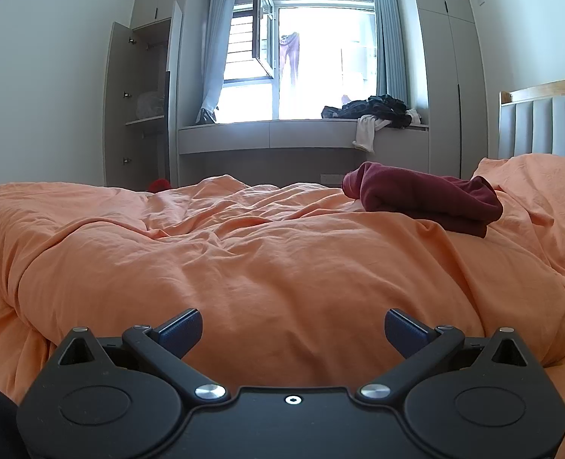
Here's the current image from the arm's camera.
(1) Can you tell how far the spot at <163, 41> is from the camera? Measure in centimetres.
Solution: 205.4 cm.
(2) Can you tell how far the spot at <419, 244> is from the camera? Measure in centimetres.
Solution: 24.7 cm.
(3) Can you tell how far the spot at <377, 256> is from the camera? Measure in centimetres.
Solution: 23.6 cm.
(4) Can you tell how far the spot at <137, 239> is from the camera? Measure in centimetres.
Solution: 30.7 cm.
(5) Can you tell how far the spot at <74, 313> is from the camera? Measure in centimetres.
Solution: 21.1 cm.
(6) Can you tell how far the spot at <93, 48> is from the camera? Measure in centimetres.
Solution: 140.8 cm.
